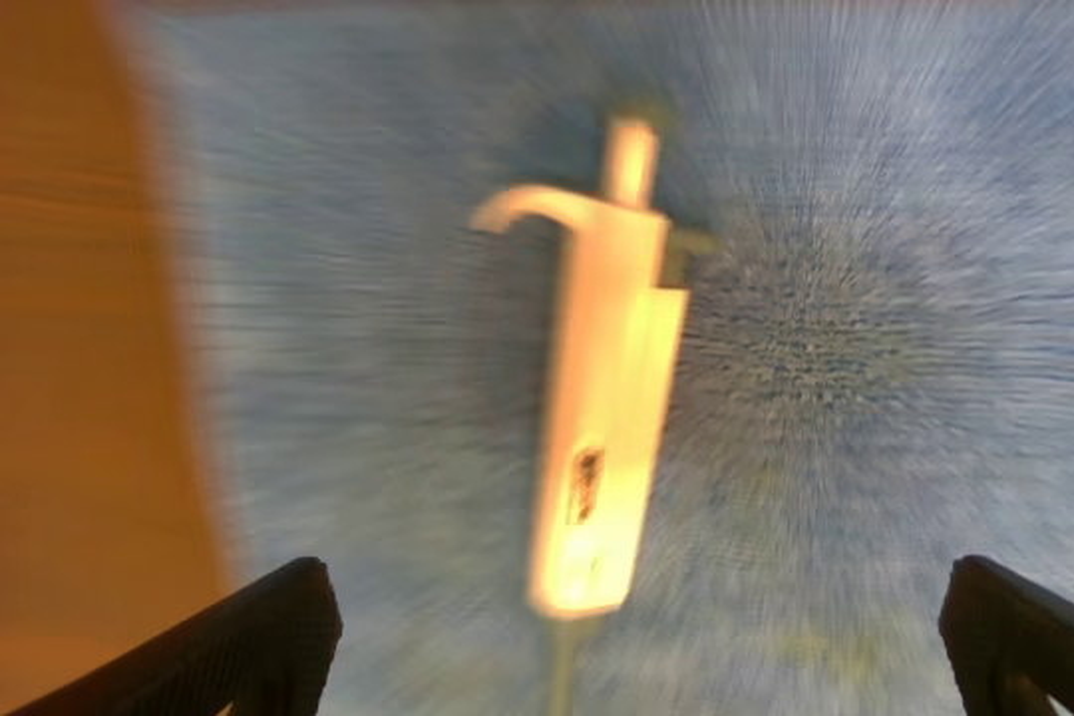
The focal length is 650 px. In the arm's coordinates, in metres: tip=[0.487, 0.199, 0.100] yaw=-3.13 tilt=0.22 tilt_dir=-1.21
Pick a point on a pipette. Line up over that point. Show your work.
Pipette: pixel (601, 406)
Spot straight below the gripper: (671, 391)
Error right in the picture ≈ -0.020 m
Error up in the picture ≈ -0.002 m
Picture right, in the arm's axes = (cos(yaw), sin(yaw)) = (cos(-3.13), sin(-3.13)) = (-1.000, -0.012)
Picture up, in the arm's axes = (-sin(yaw), cos(yaw)) = (0.012, -1.000)
Move = error right × picture right + error up × picture up = -0.020 × (-1.000, -0.012) + (-0.002) × (0.012, -1.000) = (0.020, 0.002) m
Goal = tip + move = (0.487, 0.199) + (0.020, 0.002) = (0.507, 0.201) m
Distance to move = √(0.020² + 0.002²) = 0.02010 m
Lined up already (within 0.02 m)? 0.02010 ≥ 0.02, so no
